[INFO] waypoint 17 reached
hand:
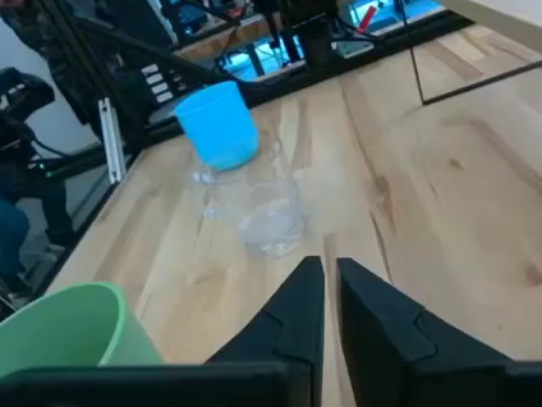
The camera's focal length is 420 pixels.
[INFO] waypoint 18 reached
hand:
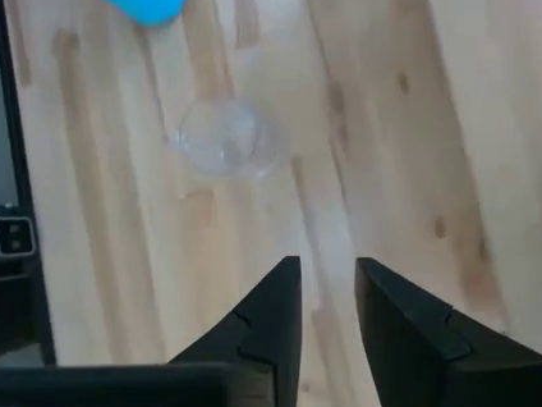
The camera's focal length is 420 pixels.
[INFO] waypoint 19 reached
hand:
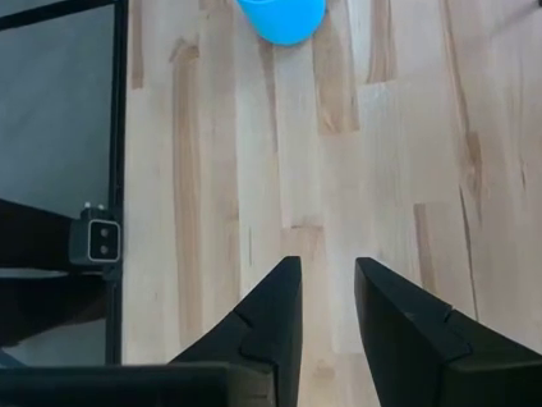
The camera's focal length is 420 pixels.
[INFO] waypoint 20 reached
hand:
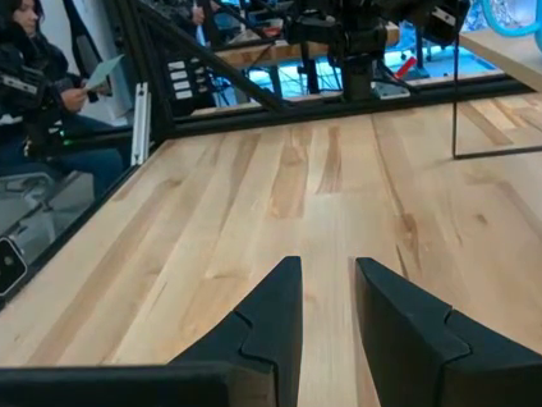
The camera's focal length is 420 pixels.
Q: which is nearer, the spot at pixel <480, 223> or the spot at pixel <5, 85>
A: the spot at pixel <480, 223>
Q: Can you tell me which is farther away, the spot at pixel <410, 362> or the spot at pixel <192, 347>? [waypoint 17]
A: the spot at pixel <192, 347>
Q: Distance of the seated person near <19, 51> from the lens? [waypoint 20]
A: about 73.2 cm
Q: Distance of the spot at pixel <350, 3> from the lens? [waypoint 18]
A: about 42.6 cm
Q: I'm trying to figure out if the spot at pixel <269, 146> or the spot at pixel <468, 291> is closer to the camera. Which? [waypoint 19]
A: the spot at pixel <468, 291>
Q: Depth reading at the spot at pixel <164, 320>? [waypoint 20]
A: about 34.5 cm
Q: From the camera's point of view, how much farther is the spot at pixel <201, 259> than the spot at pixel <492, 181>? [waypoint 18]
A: about 7.8 cm
